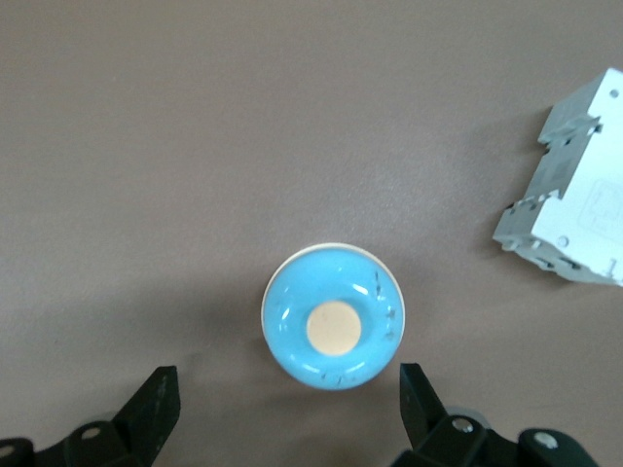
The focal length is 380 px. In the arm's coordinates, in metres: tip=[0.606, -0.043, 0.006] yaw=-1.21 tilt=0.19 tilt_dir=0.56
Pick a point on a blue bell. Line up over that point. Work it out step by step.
Blue bell: at (331, 329)
Spot straight below the gripper: (288, 372)
Gap right in the picture: about 0.018 m
Gap up in the picture: about 0.023 m
Picture right, in the arm's axes = (cos(yaw), sin(yaw)) = (cos(-1.21), sin(-1.21)) = (0.353, -0.936)
Picture up, in the arm's axes = (-sin(yaw), cos(yaw)) = (0.936, 0.353)
Move = gap right * picture right + gap up * picture up = 0.018 * (0.353, -0.936) + 0.023 * (0.936, 0.353) = (0.028, -0.009) m
Goal = tip + move = (0.606, -0.043) + (0.028, -0.009) = (0.634, -0.052) m
Length of the move = sqrt(0.028^2 + (-0.009)^2) = 0.029 m
Lined up already (within 0.02 m)? 0.029 >= 0.02, so no
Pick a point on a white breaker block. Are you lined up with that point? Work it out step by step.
White breaker block: at (574, 195)
Spot straight below the gripper: (288, 372)
Gap right in the picture: about 0.113 m
Gap up in the picture: about 0.072 m
Picture right, in the arm's axes = (cos(yaw), sin(yaw)) = (cos(-1.21), sin(-1.21)) = (0.353, -0.936)
Picture up, in the arm's axes = (-sin(yaw), cos(yaw)) = (0.936, 0.353)
Move = gap right * picture right + gap up * picture up = 0.113 * (0.353, -0.936) + 0.072 * (0.936, 0.353) = (0.107, -0.080) m
Goal = tip + move = (0.606, -0.043) + (0.107, -0.080) = (0.713, -0.123) m
Length of the move = sqrt(0.107^2 + (-0.080)^2) = 0.134 m
Lined up (within 0.02 m)? 0.134 >= 0.02, so no
